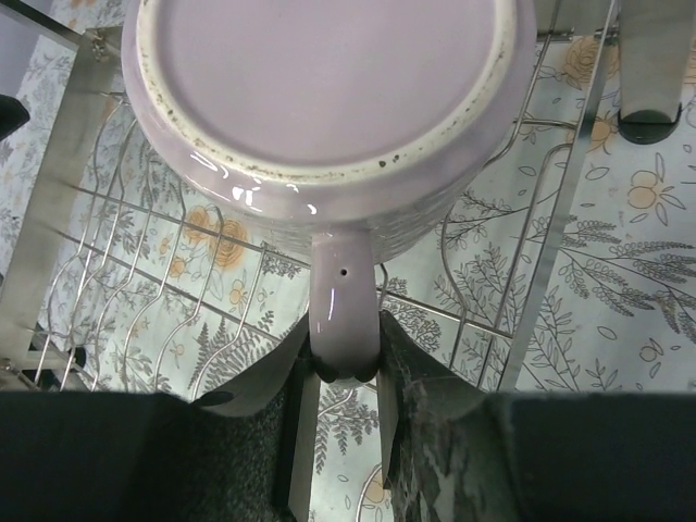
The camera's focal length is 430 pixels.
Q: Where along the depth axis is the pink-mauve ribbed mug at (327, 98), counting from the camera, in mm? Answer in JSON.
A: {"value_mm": 94}
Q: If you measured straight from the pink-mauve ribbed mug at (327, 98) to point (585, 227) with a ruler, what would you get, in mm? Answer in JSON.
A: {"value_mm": 152}
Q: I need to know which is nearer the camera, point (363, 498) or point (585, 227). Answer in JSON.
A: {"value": "point (585, 227)"}
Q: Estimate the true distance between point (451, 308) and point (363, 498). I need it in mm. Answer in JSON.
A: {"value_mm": 113}
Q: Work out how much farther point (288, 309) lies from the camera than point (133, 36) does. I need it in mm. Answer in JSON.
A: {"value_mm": 176}
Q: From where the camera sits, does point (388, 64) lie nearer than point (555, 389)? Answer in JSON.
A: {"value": true}
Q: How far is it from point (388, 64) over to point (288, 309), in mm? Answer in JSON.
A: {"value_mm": 201}
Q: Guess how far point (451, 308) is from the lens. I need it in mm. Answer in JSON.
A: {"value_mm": 220}
